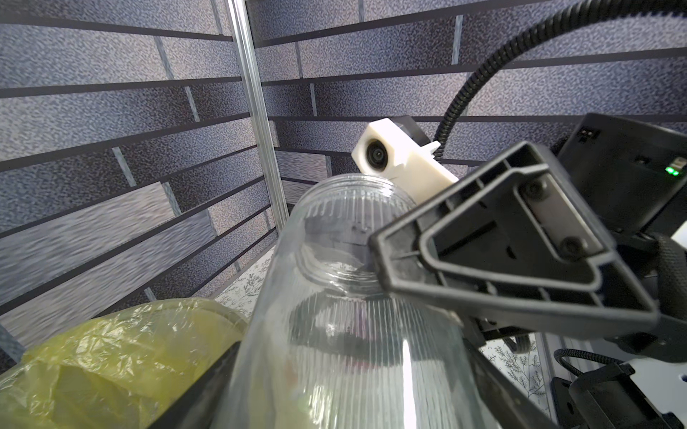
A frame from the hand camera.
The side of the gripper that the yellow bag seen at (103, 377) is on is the left.
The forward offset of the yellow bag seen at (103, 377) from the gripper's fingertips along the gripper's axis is 6.6 centimeters.
